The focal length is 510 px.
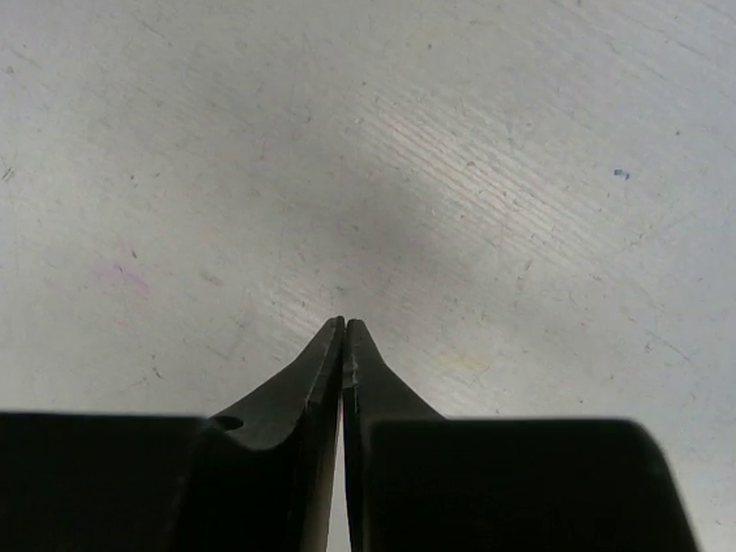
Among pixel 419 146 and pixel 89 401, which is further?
pixel 89 401

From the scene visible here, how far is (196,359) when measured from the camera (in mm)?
237

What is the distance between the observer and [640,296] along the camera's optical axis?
22.3 cm

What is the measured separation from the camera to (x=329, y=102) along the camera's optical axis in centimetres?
21.6

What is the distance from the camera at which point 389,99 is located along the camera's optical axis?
0.703 feet

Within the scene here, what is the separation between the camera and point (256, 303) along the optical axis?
0.232m

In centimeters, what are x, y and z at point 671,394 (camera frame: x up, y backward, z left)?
(-5.4, -23.0, -13.7)

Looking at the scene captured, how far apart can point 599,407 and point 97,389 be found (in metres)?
0.236

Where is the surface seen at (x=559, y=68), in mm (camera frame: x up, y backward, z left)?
(85, -209, -79)

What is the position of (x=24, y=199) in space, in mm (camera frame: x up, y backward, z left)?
(35, -228, 156)

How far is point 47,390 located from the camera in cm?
24.4

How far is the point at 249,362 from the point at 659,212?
0.631 ft

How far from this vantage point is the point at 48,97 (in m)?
0.220

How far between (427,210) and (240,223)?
0.082m

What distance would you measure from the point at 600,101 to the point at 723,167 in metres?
0.059

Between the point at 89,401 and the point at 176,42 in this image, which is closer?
the point at 176,42

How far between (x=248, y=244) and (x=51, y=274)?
0.095 m

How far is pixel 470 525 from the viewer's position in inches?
1.22

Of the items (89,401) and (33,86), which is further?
(89,401)

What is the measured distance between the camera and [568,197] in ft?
0.714

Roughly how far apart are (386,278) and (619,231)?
0.102 meters
